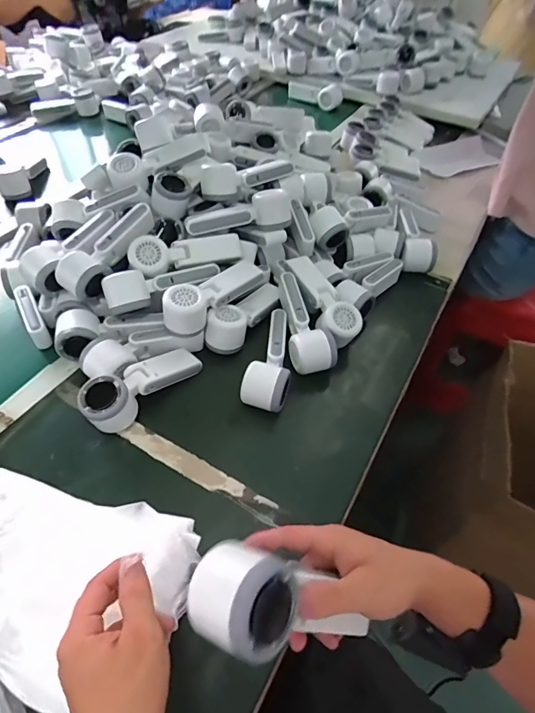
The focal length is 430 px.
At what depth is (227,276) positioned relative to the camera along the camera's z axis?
63.3cm

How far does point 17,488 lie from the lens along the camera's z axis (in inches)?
17.20

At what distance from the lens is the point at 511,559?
72.3cm

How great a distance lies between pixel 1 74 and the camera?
116.5cm

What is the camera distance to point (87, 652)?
0.28m

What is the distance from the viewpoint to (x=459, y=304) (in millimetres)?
1101

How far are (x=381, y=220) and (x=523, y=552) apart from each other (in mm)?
616

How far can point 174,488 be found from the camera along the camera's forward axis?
0.51 metres

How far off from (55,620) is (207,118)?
833 mm

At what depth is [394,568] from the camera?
342mm

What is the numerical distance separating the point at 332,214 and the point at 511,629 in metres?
0.60

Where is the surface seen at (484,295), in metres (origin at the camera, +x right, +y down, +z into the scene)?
(0.541, -0.152, 1.072)

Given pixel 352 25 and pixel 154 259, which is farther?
pixel 352 25

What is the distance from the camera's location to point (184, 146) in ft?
2.42

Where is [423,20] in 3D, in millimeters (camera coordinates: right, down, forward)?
(474, -1021, 1307)

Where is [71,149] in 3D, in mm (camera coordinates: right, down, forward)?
(-530, -558, 1160)

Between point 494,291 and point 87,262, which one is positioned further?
point 494,291

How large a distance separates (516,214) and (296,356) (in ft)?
2.20

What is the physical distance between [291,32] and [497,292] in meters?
1.01

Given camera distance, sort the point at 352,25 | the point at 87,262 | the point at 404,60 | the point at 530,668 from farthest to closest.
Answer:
1. the point at 352,25
2. the point at 404,60
3. the point at 87,262
4. the point at 530,668

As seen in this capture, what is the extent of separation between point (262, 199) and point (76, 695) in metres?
0.62

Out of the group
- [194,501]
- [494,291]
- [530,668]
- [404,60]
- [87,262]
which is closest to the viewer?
[530,668]

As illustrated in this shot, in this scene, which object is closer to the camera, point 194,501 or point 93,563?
point 93,563
